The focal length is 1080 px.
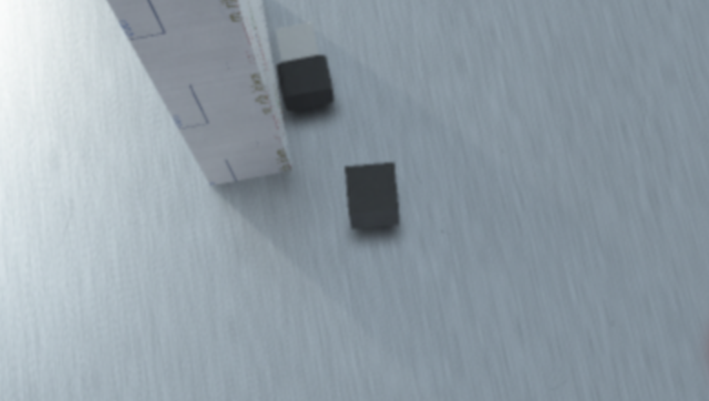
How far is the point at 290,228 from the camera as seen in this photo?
48.4 centimetres

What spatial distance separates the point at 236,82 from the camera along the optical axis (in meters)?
0.40

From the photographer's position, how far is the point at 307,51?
1.623ft

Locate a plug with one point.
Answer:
[303, 70]

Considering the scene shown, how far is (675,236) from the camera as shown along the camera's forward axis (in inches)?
18.62

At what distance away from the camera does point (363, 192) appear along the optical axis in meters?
0.46

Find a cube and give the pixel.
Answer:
(372,195)
